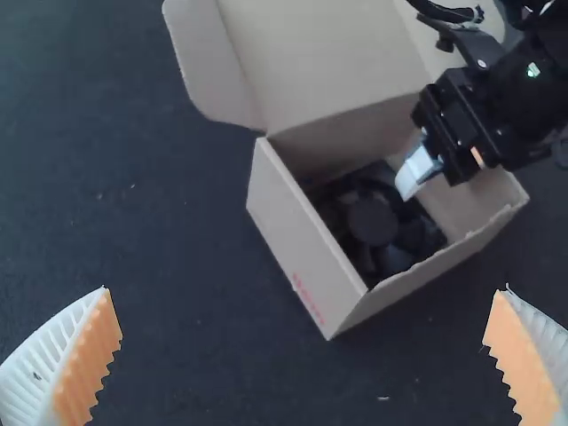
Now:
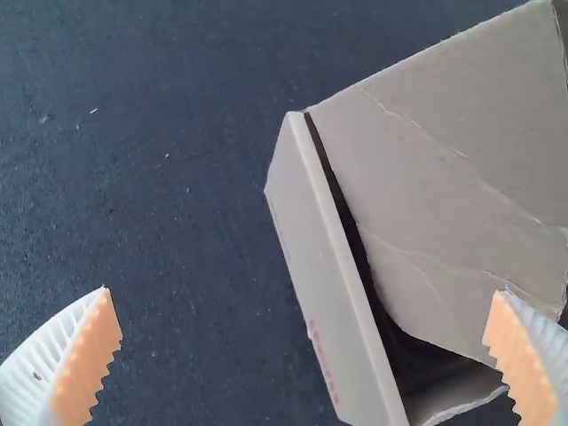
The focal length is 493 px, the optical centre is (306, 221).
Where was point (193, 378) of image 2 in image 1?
[223, 333]
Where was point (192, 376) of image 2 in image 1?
[222, 331]
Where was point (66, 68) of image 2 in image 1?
[104, 167]
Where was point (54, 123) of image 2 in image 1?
[104, 200]
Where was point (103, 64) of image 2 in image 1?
[128, 161]
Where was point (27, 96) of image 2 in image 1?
[81, 187]
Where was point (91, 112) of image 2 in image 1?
[128, 189]
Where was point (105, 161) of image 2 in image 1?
[143, 215]
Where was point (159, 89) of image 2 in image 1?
[168, 170]
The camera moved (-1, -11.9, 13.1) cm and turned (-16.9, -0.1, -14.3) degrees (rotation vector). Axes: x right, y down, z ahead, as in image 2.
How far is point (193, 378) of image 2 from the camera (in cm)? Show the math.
Same point in image 1: (223, 333)
Lens distortion: too large to triangulate
Estimated depth ≈ 23.0 cm
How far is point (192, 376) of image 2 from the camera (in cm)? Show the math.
Same point in image 1: (222, 331)
Lens distortion: too large to triangulate
Estimated depth ≈ 23.0 cm
